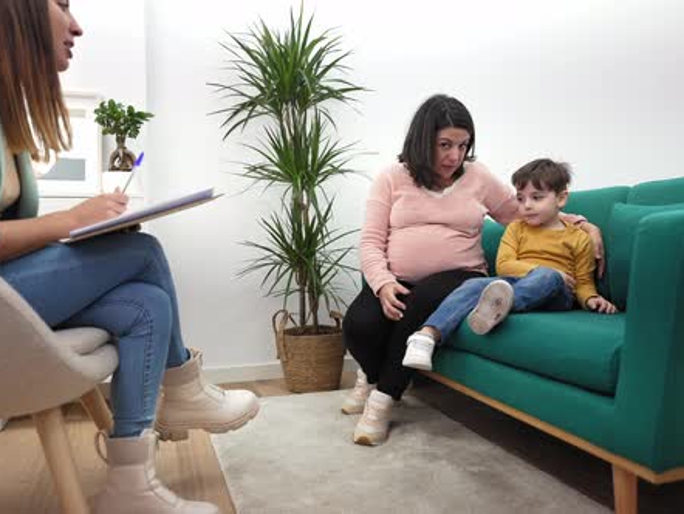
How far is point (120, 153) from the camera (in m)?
2.234
